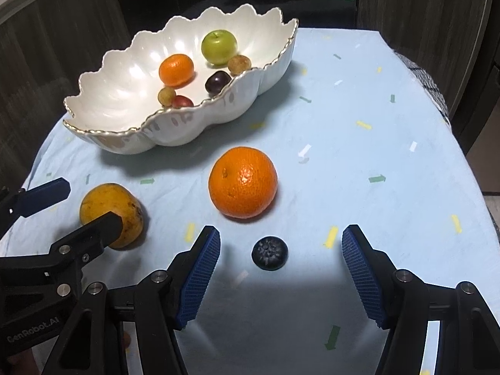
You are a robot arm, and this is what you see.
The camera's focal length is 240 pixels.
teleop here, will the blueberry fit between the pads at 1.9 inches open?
yep
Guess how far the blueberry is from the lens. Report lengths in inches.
5.2
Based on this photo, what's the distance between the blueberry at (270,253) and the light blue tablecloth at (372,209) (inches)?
3.0
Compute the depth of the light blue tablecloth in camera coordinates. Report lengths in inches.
6.0
